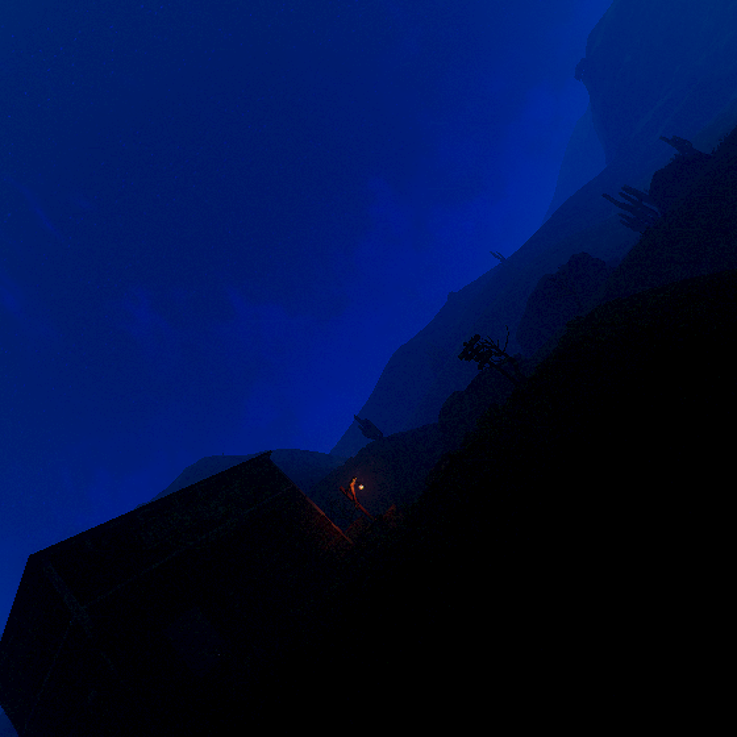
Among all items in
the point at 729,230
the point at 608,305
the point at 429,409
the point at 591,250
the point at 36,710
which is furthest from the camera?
the point at 429,409

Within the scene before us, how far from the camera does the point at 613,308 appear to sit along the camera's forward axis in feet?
59.1

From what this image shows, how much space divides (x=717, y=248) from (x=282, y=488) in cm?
3096

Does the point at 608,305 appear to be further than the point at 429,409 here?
No

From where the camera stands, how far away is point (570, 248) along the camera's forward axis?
66.6m

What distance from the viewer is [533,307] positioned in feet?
153

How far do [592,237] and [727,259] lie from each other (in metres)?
42.9

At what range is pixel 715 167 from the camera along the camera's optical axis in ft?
109

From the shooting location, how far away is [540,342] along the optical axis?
1867 inches

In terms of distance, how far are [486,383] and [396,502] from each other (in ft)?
39.5

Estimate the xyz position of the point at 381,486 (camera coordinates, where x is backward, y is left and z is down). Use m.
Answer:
(-35.81, -0.96, 10.25)

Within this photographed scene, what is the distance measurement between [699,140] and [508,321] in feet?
128

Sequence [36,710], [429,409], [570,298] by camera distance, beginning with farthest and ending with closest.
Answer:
[429,409], [570,298], [36,710]

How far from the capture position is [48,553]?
12.5 m

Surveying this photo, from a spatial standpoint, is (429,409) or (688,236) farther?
(429,409)

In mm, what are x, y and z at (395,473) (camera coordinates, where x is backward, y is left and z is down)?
(-36300, -2231, 9242)

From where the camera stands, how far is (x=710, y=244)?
28.1 m

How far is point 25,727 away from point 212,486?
9.76 metres

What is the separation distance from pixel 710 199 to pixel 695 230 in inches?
168

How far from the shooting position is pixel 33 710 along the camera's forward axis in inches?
545

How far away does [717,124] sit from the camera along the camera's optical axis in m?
63.7

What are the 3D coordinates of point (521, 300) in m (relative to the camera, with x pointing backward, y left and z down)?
(-65.41, -23.53, -10.21)

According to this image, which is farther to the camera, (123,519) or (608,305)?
(608,305)
